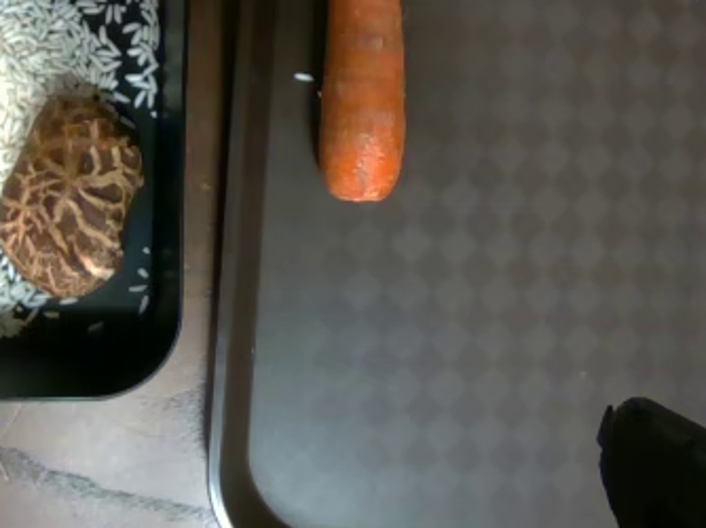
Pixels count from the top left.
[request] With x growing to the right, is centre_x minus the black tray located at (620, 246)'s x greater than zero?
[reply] no
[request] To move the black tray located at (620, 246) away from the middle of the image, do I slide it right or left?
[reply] right
